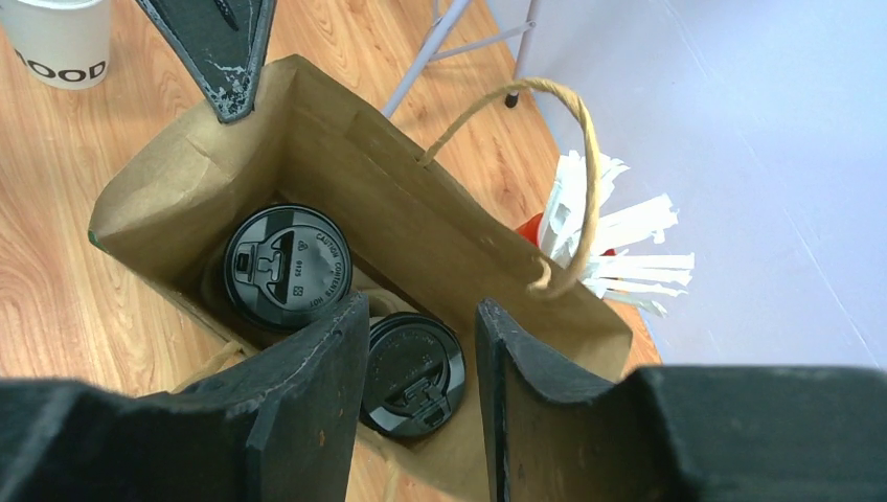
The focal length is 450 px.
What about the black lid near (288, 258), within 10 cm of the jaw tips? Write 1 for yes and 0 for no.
0
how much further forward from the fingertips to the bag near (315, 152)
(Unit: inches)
The bag near (315, 152): 5.0 in.
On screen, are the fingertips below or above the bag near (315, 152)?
The fingertips appear below the bag near (315, 152) in the picture.
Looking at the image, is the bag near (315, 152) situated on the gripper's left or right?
My answer: left.
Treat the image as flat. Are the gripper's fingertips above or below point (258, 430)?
The gripper's fingertips appear above point (258, 430) in the image.
